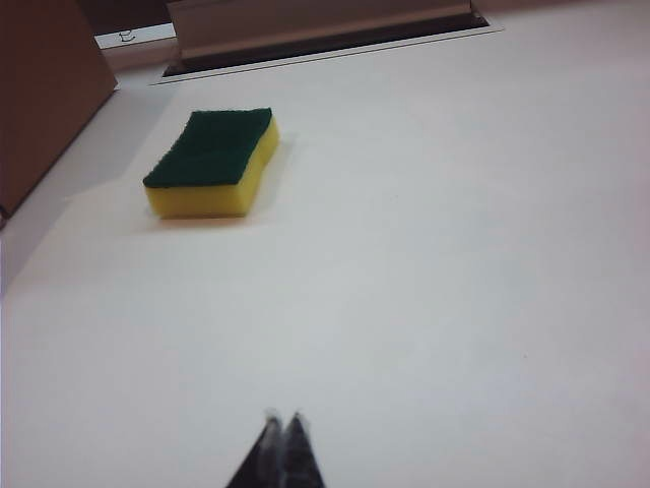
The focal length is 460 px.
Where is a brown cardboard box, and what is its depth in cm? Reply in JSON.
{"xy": [57, 78], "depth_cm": 43.4}
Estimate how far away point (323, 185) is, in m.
0.336
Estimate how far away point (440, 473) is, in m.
0.182
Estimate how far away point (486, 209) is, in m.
0.291
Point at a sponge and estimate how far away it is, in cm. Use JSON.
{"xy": [208, 175], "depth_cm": 31.4}
